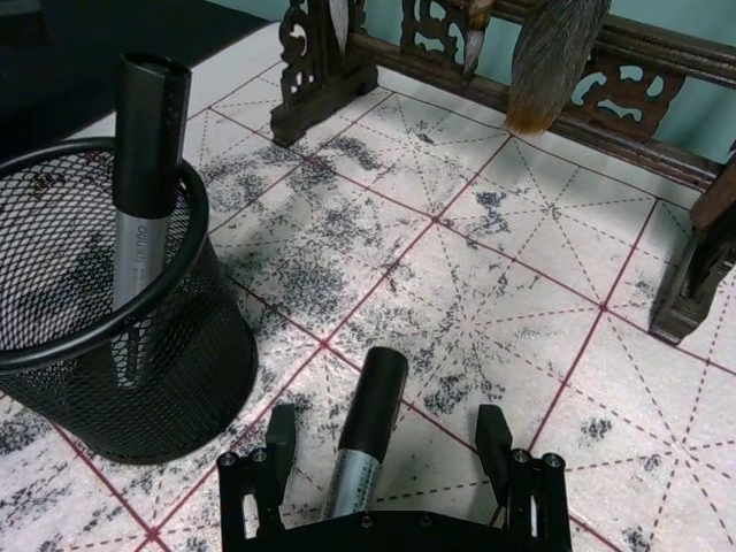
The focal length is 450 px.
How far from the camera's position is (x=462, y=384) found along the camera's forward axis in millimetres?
199

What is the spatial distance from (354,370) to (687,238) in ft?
0.65

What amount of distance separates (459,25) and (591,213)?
12.8 cm

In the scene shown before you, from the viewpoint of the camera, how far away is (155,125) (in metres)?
0.12

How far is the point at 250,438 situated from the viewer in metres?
0.19

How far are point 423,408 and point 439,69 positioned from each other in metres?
0.18

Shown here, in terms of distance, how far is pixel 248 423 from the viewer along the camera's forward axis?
189 millimetres

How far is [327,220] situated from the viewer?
0.26 m

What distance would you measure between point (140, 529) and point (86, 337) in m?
0.10

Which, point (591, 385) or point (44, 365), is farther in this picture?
point (591, 385)

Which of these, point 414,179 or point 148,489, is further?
point 414,179

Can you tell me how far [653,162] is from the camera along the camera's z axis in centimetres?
20.8

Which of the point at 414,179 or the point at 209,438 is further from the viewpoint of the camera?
the point at 414,179

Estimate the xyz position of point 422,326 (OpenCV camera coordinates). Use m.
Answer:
(0.027, 0.024, 0.217)

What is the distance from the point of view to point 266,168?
286 mm

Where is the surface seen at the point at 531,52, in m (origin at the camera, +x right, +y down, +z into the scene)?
(0.068, -0.091, 0.183)

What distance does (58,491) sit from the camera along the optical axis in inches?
6.83

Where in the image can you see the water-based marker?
[370, 414]
